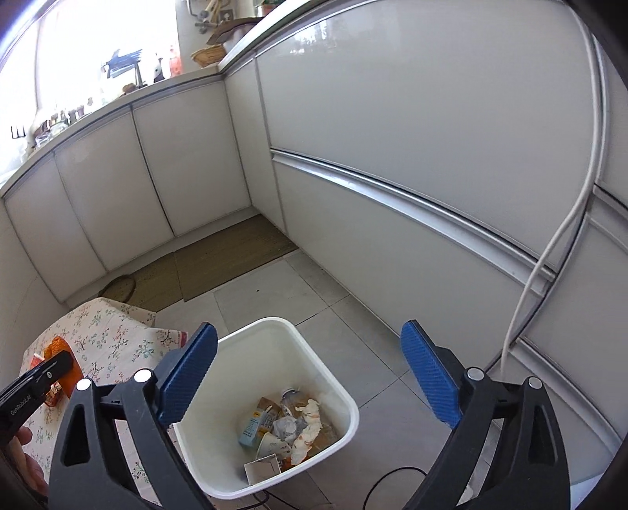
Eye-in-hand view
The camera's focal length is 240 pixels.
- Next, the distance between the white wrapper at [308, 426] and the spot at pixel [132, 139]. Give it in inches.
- Just about 43.4 in.
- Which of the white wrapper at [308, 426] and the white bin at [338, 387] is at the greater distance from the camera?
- The white wrapper, I'd say.
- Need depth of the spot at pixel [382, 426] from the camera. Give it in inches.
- Maybe 16.3 in.
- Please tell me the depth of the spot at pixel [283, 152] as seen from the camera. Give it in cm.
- Looks like 60.4 cm.
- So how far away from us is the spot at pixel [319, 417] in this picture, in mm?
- 396 mm, roughly.
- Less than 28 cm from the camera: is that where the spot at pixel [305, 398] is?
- no
